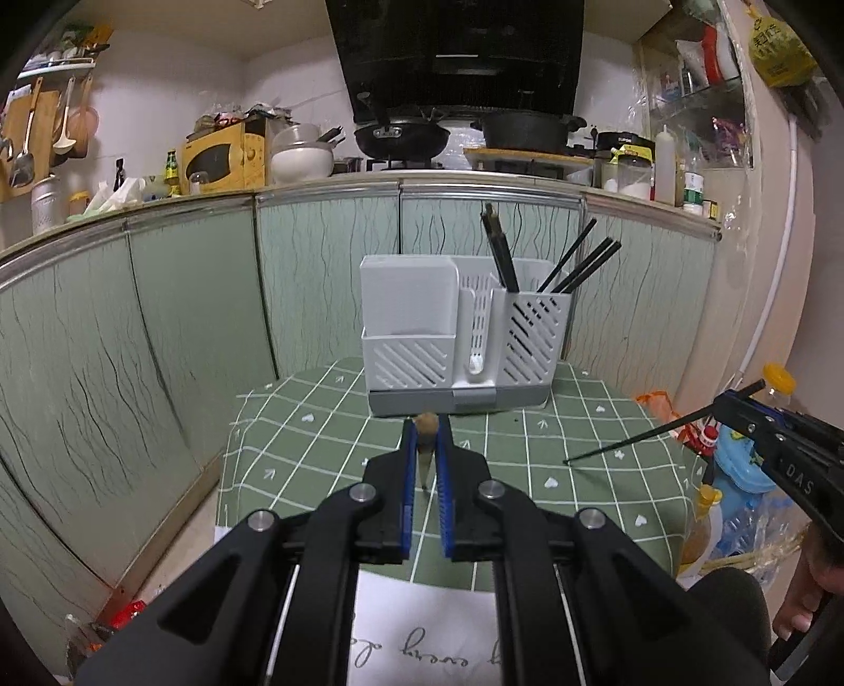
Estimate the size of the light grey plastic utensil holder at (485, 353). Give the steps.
Physical size ≈ 24.1 cm
Edges: (362, 336), (565, 333)
Apparent size = √((565 − 362)² + (336 − 333)²) = 203 px
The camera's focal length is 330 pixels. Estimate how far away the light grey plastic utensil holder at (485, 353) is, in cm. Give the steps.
Depth = focal length × physical size / apparent size = 330 × 24.1 / 203 = 39.2 cm
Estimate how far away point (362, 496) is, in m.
0.08
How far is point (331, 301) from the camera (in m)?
0.90
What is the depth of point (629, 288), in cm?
70.1
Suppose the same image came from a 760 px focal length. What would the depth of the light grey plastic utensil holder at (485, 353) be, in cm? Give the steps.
Depth = focal length × physical size / apparent size = 760 × 24.1 / 203 = 90.2 cm
